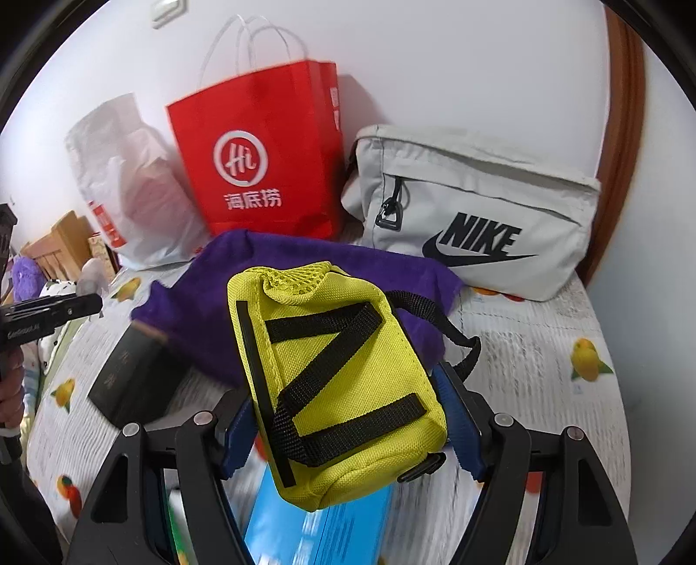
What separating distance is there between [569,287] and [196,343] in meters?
0.52

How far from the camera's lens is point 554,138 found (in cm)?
29.8

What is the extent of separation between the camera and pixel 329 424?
93 millimetres

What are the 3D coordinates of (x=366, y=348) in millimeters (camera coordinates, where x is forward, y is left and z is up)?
(118, -5, -24)

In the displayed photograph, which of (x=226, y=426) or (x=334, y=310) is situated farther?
(x=334, y=310)

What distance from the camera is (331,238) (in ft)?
1.29

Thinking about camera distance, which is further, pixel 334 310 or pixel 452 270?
pixel 452 270

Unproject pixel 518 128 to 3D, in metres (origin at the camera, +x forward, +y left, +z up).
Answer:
(0.308, -0.266, 0.271)

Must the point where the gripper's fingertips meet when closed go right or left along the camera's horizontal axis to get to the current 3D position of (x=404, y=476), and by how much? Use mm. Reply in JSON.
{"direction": "right", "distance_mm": 17}

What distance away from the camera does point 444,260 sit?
1.002 ft

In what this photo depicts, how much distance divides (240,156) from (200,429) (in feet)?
1.13

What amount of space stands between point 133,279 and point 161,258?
0.10 m

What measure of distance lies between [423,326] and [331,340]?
0.507ft

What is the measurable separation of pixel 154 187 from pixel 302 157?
0.850 feet

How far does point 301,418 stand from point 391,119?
0.42 meters

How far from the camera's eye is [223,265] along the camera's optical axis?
1.223 feet

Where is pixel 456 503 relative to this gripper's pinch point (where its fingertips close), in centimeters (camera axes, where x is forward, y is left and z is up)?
(3.0, -8.3, -13.5)

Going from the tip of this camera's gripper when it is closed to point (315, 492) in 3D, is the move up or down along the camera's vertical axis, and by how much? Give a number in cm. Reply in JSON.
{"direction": "down", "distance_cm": 3.1}

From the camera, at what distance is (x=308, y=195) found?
0.34 meters

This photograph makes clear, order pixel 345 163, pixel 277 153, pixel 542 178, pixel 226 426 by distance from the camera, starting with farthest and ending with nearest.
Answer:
pixel 345 163 > pixel 277 153 > pixel 542 178 > pixel 226 426

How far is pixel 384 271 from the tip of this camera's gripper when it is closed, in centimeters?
21.3

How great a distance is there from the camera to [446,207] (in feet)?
0.90

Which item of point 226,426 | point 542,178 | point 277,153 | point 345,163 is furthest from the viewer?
point 345,163

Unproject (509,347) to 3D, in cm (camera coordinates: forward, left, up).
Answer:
(26.2, -17.5, -5.8)

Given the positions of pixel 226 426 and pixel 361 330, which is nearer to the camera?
pixel 226 426

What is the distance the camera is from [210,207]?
374 mm

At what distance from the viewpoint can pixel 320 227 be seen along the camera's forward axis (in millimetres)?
374
